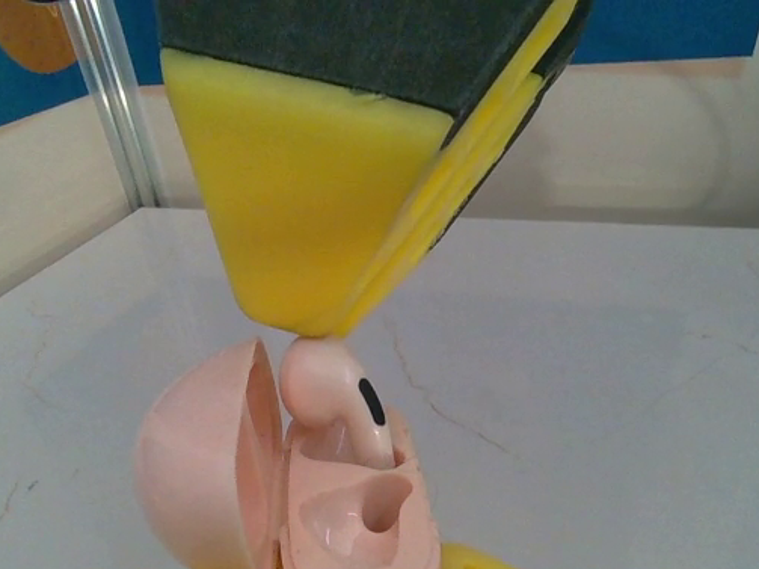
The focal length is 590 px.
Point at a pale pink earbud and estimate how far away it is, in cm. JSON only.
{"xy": [325, 388], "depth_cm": 8.8}
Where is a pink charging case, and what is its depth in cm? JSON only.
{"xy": [242, 501], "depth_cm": 6.6}
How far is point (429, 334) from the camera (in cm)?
42.7
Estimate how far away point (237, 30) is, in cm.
6.6
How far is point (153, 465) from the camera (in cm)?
6.9
